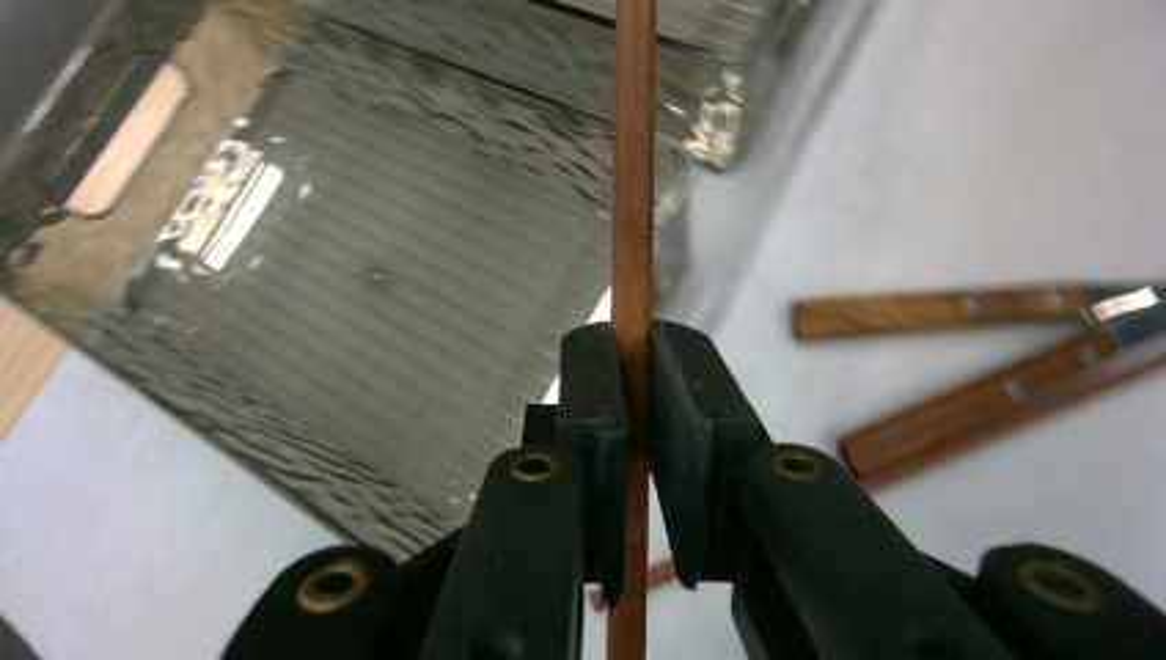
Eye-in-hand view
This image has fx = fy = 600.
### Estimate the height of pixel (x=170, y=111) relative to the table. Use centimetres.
It's 3.1 cm up.

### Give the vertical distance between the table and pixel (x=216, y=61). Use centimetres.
Its height is 2.7 cm.

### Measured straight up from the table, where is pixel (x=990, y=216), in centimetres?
It's 0.0 cm up.

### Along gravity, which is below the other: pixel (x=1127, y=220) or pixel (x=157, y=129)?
Pixel (x=1127, y=220) is lower.

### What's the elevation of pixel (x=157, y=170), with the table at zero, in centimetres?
It's 2.0 cm up.

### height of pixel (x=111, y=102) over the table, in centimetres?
Its height is 5.5 cm.

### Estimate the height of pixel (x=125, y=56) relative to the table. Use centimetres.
It's 6.1 cm up.

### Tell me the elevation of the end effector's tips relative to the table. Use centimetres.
The drop is 13.2 cm.

